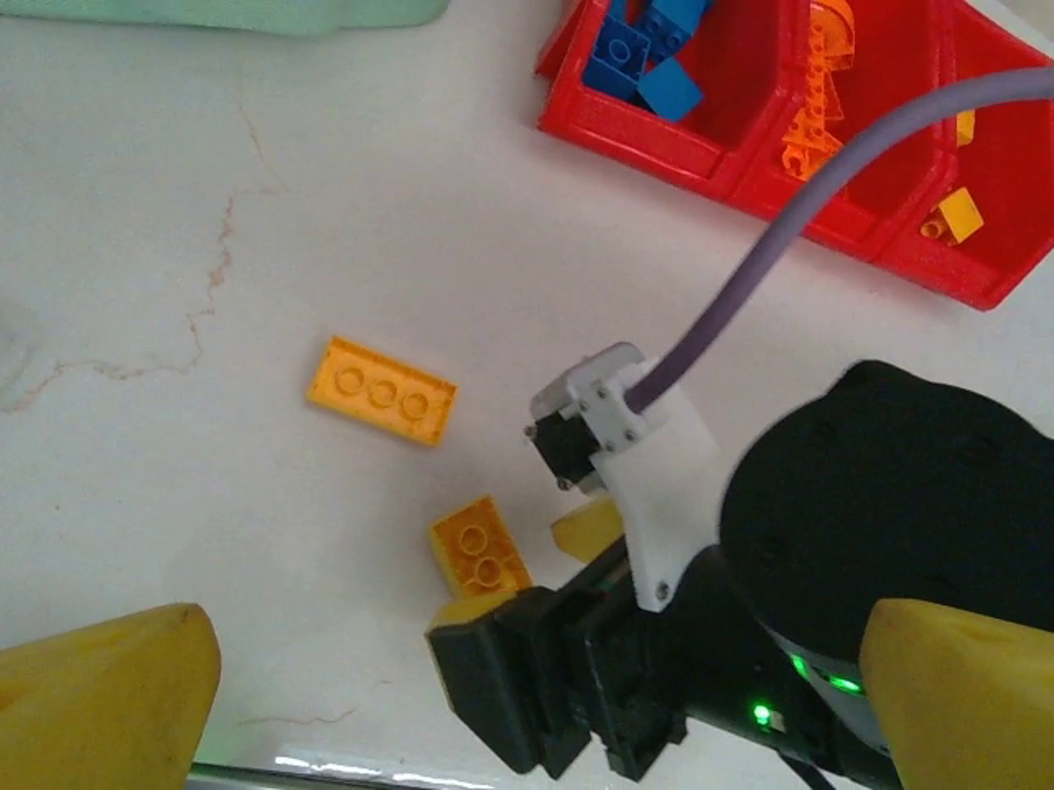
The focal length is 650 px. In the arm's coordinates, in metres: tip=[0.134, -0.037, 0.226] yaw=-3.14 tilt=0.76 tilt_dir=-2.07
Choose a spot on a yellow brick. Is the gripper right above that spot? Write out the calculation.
Yellow brick: at (359, 382)
Spot straight below the gripper: (338, 565)
Error right in the image ≈ 0.004 m
Error up in the image ≈ 0.082 m
Image right, in the arm's axes = (cos(yaw), sin(yaw)) = (cos(-3.14), sin(-3.14)) = (-1.000, -0.002)
Image up, in the arm's axes = (-sin(yaw), cos(yaw)) = (0.002, -1.000)
Move = error right * image right + error up * image up = 0.004 * (-1.000, -0.002) + 0.082 * (0.002, -1.000) = (-0.004, -0.082) m
Target = tip + move = (0.134, -0.037) + (-0.004, -0.082) = (0.130, -0.119) m
Length of the move = sqrt((-0.004)^2 + (-0.082)^2) = 0.082 m
Lined up (within 0.02 m)? 0.082 >= 0.02, so no
